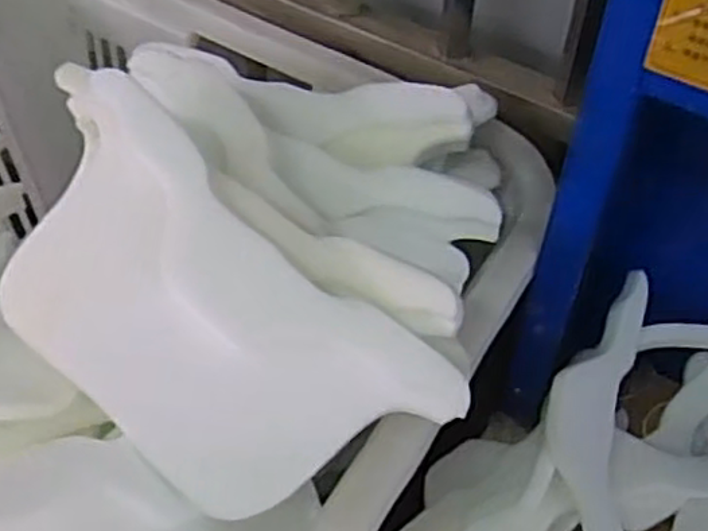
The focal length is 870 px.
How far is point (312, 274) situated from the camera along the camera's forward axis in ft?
1.532

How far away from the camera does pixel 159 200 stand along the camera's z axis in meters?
0.466

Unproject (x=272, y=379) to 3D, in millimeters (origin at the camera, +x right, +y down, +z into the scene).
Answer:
(-42, 59, 450)

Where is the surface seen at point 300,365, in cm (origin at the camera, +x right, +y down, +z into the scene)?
(-2.7, 5.2, 44.9)

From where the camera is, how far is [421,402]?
0.439 m

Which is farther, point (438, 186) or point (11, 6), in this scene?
point (11, 6)

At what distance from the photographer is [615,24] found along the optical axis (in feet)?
1.466

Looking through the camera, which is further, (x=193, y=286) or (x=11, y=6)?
(x=11, y=6)

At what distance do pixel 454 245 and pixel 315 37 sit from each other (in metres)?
0.272

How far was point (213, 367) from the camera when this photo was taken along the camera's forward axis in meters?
0.450

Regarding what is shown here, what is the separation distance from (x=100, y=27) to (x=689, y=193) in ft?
1.728

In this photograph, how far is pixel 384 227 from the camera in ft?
1.812

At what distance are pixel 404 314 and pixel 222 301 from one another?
95 millimetres

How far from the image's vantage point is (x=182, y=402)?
44.7cm

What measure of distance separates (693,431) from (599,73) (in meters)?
0.302

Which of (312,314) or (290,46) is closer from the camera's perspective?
(312,314)

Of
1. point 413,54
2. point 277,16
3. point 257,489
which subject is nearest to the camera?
point 257,489

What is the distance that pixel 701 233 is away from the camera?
625mm

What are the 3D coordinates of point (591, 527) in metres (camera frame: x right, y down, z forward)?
(0.153, 0.168, 0.550)

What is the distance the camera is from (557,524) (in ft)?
1.824

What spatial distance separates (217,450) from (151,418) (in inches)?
1.46

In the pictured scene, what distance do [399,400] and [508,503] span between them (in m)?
0.156

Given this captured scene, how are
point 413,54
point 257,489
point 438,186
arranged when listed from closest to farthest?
point 257,489 < point 438,186 < point 413,54
